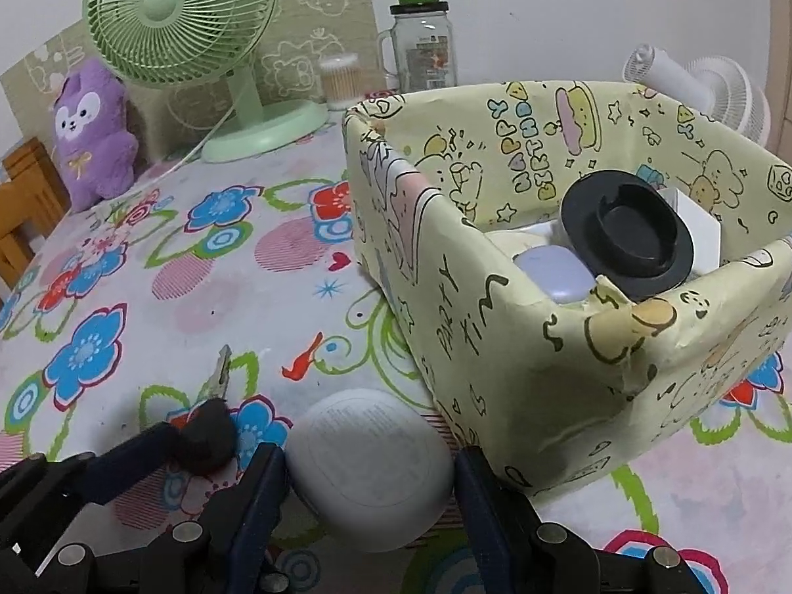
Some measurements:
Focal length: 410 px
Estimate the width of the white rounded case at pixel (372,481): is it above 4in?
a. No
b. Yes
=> a.
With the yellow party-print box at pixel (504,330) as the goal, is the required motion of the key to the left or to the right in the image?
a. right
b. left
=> a.
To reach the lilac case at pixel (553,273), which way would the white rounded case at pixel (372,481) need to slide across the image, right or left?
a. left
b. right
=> b.
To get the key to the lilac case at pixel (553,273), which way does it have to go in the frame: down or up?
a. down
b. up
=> b.
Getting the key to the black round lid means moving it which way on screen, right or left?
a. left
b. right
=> b.
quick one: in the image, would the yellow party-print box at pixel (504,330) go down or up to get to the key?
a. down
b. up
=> a.
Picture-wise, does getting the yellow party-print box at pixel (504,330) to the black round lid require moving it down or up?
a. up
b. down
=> a.
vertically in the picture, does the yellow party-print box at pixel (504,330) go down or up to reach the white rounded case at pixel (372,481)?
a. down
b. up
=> a.
